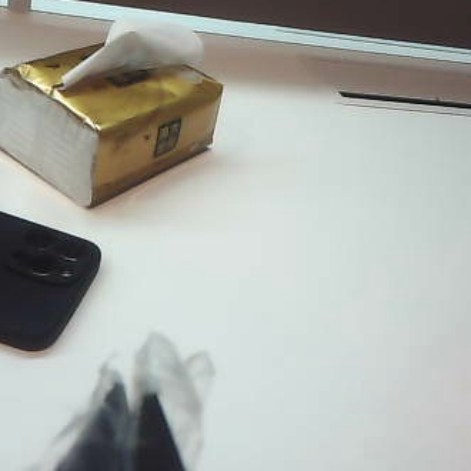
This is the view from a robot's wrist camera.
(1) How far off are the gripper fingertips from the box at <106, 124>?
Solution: 30.2 cm.
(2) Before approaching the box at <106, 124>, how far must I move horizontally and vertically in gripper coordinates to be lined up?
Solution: 4.6 cm left and 9.4 cm down.
